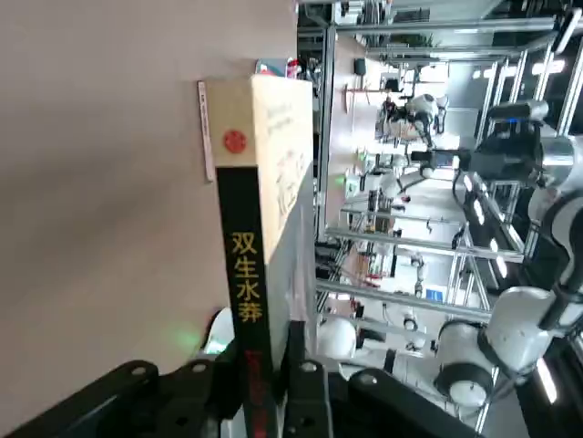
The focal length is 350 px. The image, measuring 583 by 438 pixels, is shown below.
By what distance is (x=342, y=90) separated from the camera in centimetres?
226.8

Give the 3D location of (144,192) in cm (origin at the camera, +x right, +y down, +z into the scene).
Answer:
(-28.5, -6.1, 67.4)

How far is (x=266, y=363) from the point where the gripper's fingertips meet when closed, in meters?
0.052

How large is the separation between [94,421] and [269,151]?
80 millimetres

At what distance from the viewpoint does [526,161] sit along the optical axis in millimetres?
468

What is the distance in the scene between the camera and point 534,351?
66.1 cm

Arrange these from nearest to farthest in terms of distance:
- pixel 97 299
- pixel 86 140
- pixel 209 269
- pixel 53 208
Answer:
pixel 53 208 → pixel 86 140 → pixel 97 299 → pixel 209 269

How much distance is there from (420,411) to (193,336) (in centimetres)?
91.0

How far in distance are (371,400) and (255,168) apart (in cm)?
6.9

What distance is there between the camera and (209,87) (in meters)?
0.079

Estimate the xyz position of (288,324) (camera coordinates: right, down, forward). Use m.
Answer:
(-0.002, 0.038, 0.132)

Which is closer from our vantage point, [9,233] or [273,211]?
[273,211]

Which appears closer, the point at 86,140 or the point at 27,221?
the point at 27,221

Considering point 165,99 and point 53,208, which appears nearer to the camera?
point 53,208

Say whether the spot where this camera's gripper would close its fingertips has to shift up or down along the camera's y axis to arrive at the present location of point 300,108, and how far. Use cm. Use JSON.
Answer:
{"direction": "up", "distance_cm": 9.8}

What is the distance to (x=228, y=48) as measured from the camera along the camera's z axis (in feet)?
2.930

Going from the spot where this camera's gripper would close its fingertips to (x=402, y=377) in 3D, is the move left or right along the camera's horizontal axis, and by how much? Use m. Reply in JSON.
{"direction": "right", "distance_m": 0.261}

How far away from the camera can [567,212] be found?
47.1cm

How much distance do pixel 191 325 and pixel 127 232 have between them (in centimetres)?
35.4

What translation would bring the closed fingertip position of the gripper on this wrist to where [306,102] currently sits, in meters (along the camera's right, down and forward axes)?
(0.014, -0.106, 0.006)

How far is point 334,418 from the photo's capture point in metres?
0.079

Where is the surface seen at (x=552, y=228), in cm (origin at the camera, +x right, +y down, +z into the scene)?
(36.2, 0.6, 48.9)

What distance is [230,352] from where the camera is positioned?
0.120 m

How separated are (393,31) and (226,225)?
203.6cm

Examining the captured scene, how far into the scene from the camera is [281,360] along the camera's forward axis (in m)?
0.117

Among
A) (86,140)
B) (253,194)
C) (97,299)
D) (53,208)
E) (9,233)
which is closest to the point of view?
(253,194)

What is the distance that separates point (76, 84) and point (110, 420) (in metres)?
0.560
